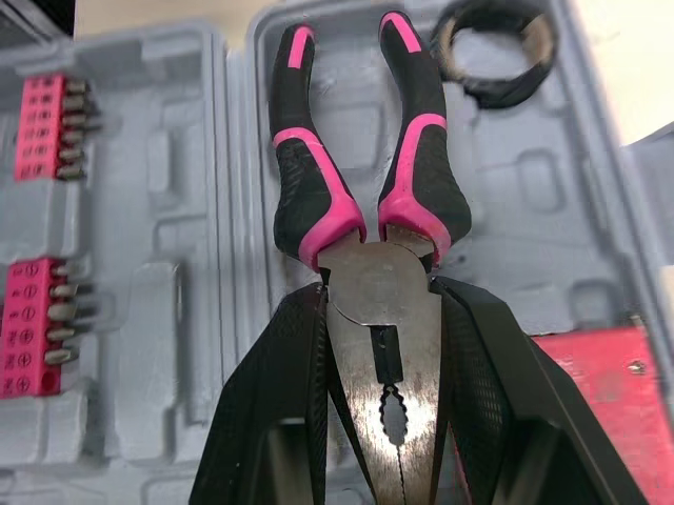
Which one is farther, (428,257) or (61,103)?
(61,103)

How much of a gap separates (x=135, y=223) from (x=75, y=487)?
0.296 feet

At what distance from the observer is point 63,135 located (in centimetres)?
16.2

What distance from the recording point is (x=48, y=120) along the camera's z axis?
161mm

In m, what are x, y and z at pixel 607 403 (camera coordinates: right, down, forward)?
(0.075, 0.042, 0.115)

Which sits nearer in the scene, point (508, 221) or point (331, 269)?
point (331, 269)

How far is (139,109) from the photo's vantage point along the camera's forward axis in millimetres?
170

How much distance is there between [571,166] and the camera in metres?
0.142

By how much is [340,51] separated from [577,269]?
12.3 centimetres

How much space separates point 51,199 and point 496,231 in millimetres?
159

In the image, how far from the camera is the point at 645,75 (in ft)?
0.535

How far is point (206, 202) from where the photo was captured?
147 mm

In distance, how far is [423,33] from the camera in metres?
0.163

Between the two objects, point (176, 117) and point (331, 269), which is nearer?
point (331, 269)

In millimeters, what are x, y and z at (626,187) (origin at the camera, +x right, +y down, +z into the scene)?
(90, -20, 128)

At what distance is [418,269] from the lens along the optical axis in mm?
89

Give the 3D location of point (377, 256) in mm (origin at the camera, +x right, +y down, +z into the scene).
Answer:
(8, 1, 92)

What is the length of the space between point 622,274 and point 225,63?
160 mm

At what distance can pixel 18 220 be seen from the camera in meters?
0.148

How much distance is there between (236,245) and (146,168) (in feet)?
0.176

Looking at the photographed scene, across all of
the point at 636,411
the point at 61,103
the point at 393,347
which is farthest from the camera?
the point at 61,103

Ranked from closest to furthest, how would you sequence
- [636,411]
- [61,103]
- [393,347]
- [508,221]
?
[393,347]
[636,411]
[508,221]
[61,103]

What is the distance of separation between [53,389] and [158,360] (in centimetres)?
4.2
